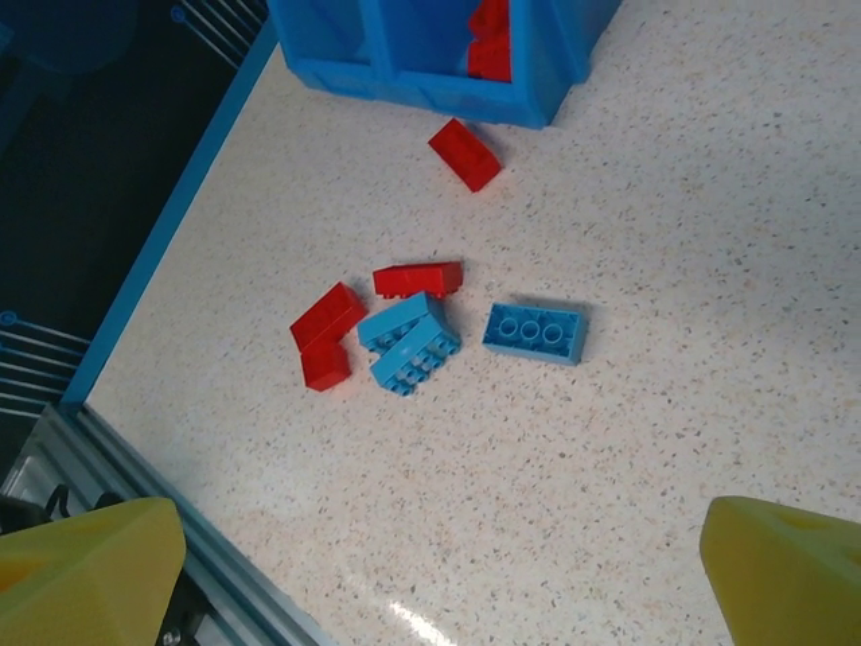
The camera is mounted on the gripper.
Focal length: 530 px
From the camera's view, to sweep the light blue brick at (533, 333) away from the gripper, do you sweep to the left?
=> no
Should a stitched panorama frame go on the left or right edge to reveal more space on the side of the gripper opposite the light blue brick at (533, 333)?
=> left
